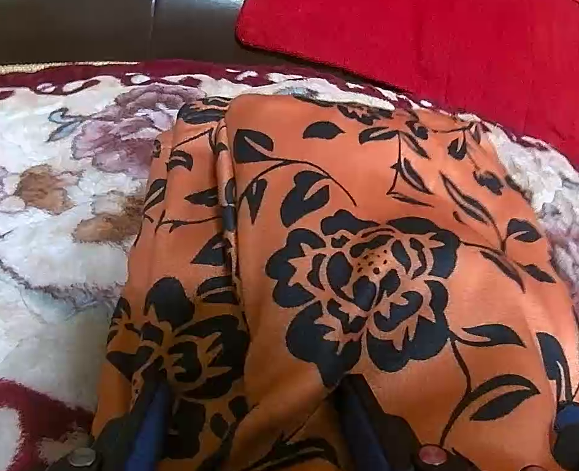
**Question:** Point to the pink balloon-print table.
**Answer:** no pink balloon-print table in this image

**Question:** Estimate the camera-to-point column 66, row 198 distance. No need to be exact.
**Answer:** 20 centimeters

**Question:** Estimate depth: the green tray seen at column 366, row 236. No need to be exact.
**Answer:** no green tray visible

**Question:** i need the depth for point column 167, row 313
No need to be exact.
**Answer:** 13 centimeters

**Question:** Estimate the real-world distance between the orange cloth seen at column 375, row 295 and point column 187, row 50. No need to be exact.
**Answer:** 39 centimeters

